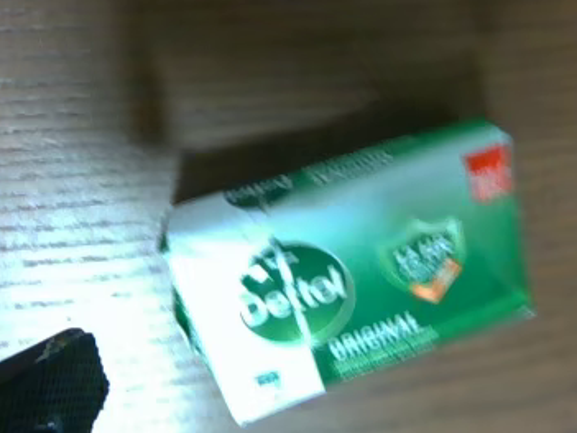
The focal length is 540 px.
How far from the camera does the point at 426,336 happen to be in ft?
0.451

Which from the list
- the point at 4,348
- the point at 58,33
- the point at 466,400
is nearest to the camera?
the point at 58,33

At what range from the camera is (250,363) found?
134mm

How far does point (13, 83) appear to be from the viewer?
0.429 ft

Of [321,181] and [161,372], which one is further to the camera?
[161,372]

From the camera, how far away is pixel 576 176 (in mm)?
158

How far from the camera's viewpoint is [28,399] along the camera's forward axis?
8.5 cm

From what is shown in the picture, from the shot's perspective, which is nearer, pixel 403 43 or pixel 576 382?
pixel 403 43

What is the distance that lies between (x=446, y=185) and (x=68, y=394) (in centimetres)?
8.8

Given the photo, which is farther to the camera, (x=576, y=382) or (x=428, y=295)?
(x=576, y=382)

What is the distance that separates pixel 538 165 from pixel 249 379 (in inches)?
4.08

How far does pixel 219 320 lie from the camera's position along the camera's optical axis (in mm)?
128

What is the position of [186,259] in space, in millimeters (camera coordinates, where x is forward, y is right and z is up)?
(123, -22, -9)

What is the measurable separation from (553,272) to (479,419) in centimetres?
5.9

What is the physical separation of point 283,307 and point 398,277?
0.029m

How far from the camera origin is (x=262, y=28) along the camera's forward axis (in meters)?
0.132

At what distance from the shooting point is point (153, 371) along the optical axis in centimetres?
16.2

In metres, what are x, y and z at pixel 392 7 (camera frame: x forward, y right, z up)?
(0.134, 0.027, 0.054)

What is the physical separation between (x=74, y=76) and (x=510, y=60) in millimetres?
114

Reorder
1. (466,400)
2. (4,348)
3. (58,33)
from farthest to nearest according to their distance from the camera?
(466,400), (4,348), (58,33)

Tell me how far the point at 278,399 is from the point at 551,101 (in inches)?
4.47

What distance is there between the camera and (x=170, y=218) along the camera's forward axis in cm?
12.8

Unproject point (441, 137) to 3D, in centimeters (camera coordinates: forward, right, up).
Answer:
(13.0, 3.9, 2.0)
